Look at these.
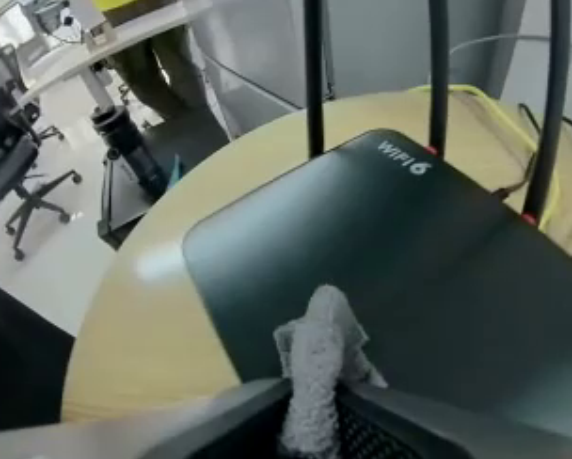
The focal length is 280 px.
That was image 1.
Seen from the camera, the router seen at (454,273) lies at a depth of 12.2 cm.
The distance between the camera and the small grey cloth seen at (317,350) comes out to 10.1 cm.
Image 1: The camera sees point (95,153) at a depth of 194.5 cm.
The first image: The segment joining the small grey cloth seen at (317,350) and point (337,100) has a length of 30.4 cm.
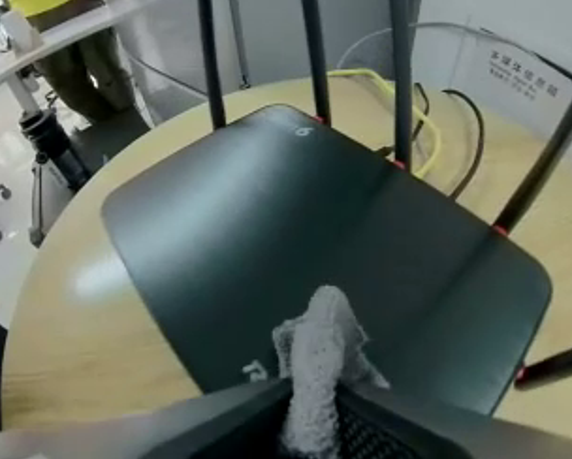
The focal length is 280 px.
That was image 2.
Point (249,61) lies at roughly 39.9 cm from the camera.
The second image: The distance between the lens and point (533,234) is 19.3 cm.
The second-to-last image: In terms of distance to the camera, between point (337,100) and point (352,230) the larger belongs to point (337,100).
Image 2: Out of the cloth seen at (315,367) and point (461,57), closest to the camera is the cloth seen at (315,367).
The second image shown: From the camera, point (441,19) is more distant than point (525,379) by 24.1 cm.
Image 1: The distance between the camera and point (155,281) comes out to 21.1 cm.
